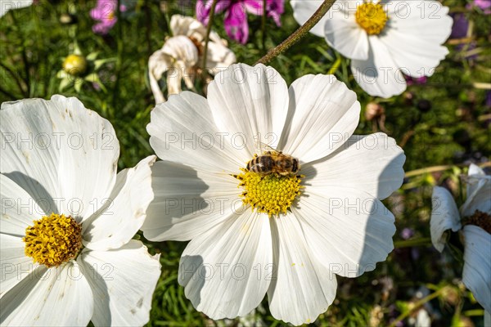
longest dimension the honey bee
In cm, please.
1.3 centimetres
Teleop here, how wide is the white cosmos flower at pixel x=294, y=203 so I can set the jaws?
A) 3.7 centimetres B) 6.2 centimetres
B
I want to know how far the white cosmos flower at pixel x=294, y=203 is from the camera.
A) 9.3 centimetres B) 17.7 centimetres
B
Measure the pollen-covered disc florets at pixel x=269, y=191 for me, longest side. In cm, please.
1.6 centimetres
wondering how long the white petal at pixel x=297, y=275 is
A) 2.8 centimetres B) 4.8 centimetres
A
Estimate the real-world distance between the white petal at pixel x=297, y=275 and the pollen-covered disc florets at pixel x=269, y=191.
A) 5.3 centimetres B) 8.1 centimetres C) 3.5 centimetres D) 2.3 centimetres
D
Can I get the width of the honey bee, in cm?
0.6 centimetres
